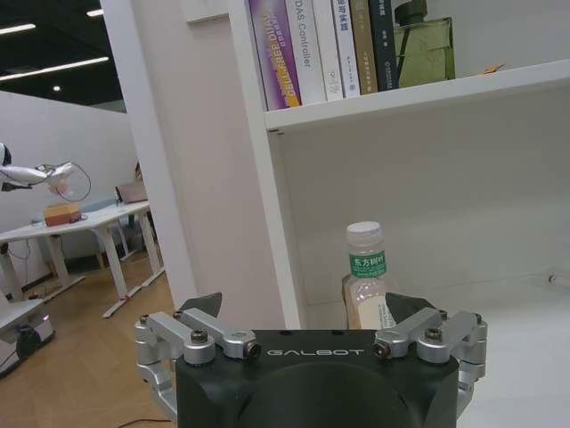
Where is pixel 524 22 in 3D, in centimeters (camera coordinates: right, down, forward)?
(38.5, -31.7, 56.2)

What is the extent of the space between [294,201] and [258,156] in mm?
255

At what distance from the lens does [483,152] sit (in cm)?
60.6

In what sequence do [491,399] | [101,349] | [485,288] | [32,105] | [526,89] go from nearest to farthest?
[491,399], [526,89], [485,288], [101,349], [32,105]

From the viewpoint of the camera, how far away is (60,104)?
13.050ft

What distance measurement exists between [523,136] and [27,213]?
4033 mm

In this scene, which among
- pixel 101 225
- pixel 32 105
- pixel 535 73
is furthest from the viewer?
pixel 32 105

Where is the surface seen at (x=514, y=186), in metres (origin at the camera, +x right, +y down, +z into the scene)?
(0.405, -0.057, 0.616)

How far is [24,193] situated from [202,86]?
3627mm

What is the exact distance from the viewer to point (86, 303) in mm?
2912

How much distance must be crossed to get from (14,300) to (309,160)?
3354 millimetres

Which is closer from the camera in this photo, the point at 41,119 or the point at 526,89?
the point at 526,89

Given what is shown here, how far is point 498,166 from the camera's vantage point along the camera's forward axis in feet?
2.00

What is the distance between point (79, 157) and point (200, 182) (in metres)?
4.21

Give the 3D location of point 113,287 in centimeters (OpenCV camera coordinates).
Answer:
(-156.6, 62.3, 317.8)

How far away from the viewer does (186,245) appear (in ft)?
2.18

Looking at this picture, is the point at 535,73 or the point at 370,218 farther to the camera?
the point at 370,218

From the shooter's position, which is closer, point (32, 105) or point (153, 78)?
point (153, 78)

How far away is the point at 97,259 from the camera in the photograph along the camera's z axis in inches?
151.16

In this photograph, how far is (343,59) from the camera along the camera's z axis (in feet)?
1.35

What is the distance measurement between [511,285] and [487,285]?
38 millimetres

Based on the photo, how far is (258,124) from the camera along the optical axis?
0.38 meters

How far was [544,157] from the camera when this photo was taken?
60.3 centimetres
